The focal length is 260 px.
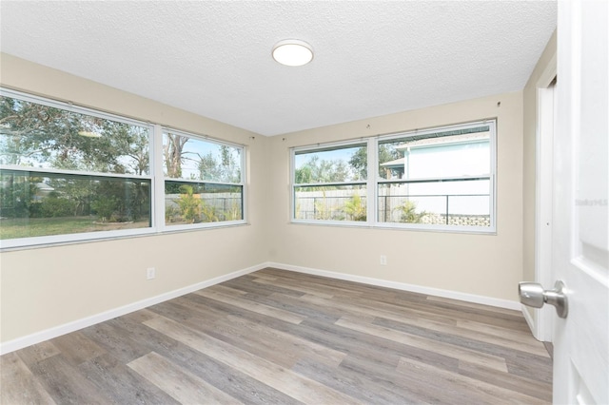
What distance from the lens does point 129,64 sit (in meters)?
2.23

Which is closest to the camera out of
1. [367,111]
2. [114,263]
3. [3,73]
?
[3,73]

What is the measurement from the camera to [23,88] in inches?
85.6

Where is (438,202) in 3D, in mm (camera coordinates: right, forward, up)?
(1722, 3314, 6)

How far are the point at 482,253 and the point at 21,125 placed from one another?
15.6ft

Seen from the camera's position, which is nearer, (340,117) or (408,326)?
(408,326)

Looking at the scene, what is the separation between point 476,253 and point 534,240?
2.44 ft

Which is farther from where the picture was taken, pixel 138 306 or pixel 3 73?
pixel 138 306

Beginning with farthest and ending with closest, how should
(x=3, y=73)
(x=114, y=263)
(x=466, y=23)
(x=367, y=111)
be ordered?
(x=367, y=111), (x=114, y=263), (x=3, y=73), (x=466, y=23)

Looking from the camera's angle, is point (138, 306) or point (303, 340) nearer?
point (303, 340)

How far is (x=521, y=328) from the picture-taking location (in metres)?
2.40

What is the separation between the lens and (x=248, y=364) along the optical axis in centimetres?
191

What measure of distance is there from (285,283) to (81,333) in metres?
2.25

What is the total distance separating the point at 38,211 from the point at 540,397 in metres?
4.05

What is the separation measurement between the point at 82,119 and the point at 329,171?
3124 mm

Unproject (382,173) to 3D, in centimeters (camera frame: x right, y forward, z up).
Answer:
(112, 371, 42)

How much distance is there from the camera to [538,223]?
2.21 metres

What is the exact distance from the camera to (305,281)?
3.83 metres

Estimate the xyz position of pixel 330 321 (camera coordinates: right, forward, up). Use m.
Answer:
(0.26, 2.57, -1.19)

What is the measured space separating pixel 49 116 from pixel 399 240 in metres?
4.02

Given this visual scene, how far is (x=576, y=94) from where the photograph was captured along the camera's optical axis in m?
0.51

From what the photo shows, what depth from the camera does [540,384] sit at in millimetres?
1679

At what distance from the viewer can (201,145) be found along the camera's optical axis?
147 inches
